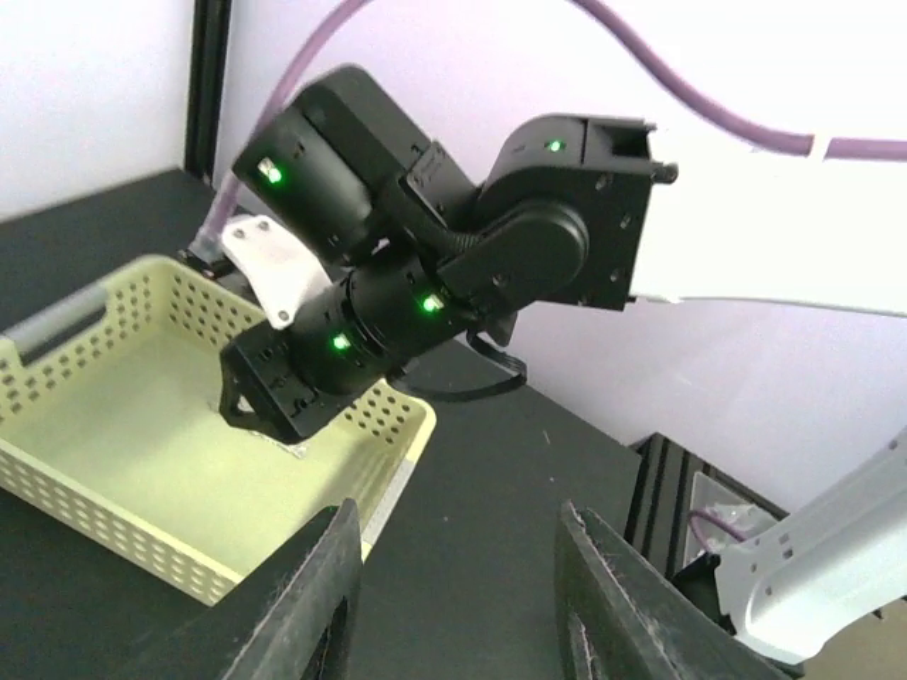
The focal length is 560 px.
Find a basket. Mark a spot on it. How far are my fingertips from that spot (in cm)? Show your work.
Where the fingertips would meet: at (459, 534), depth ~ 9.6 cm
Basket: at (118, 445), depth ~ 44.2 cm
Forward = object depth - fingertip depth = 44.2 - 9.6 = 34.6 cm
Right of the fingertips ~ -27.2 cm
Down from the fingertips ~ 4.9 cm
Total distance = sqrt(forward**2 + right**2 + down**2) = sqrt(34.6**2 + (-27.2)**2 + 4.9**2) = 44.3 cm
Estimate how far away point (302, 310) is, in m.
0.289
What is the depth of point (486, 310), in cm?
22.6
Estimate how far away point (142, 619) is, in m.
0.367
